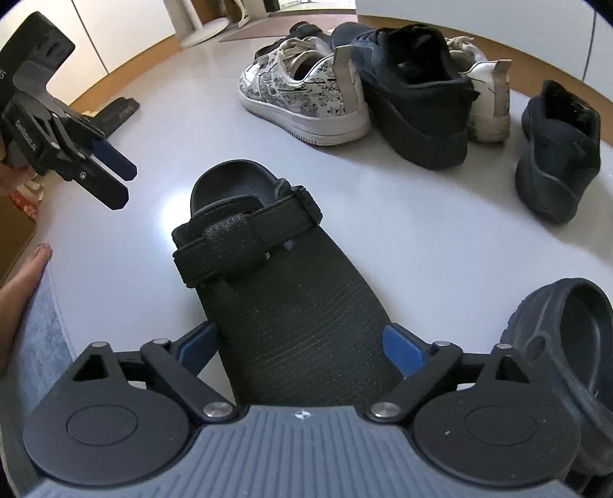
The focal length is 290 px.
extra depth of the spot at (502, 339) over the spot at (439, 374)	10.5 cm.
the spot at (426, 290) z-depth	21.4 cm.
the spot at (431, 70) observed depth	25.3 cm.
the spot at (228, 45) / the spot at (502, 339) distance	106.7 cm.
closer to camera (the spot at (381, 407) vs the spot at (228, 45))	The spot at (381, 407).
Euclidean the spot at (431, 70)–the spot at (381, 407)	34.8 cm.
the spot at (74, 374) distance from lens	5.8 cm.
